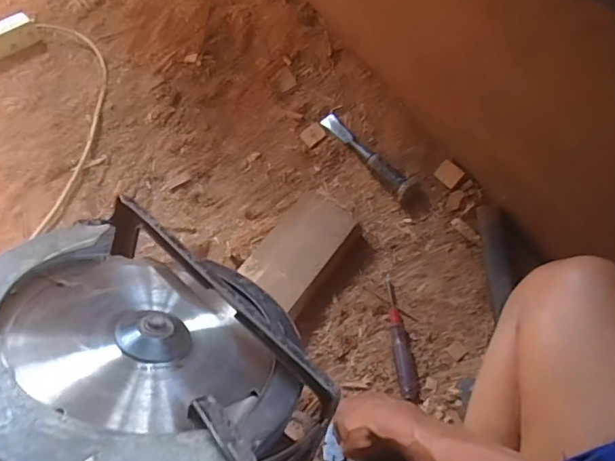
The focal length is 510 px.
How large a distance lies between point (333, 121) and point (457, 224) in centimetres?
30.7

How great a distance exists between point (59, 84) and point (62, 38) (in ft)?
0.508

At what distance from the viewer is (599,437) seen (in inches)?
17.39

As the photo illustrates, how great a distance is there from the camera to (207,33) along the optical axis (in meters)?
1.099

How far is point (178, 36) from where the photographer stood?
1103 millimetres

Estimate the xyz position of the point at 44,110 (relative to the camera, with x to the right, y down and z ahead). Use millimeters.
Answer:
(-522, -240, 1018)

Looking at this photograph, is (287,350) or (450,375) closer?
(287,350)

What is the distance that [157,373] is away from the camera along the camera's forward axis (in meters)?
0.300

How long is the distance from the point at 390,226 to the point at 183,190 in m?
0.376

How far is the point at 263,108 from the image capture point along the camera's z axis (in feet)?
3.298

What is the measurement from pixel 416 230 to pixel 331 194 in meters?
0.167

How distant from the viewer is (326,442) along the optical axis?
2.338ft

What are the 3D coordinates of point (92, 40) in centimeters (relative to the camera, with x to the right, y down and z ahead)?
(-48.1, -42.9, 113.4)

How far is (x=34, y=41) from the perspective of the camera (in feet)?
3.698

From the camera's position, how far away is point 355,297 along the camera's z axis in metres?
0.821

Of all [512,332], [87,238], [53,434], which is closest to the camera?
[53,434]

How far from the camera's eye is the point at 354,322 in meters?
0.802

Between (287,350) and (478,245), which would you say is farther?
(478,245)

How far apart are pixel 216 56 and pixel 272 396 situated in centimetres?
91.9

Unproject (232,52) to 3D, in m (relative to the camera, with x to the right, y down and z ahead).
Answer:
(-0.159, -0.382, 1.070)

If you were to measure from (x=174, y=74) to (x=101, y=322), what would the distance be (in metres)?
0.846

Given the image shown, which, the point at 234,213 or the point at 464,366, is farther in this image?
the point at 234,213

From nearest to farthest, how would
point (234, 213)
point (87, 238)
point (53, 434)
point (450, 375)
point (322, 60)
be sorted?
point (53, 434), point (87, 238), point (450, 375), point (234, 213), point (322, 60)
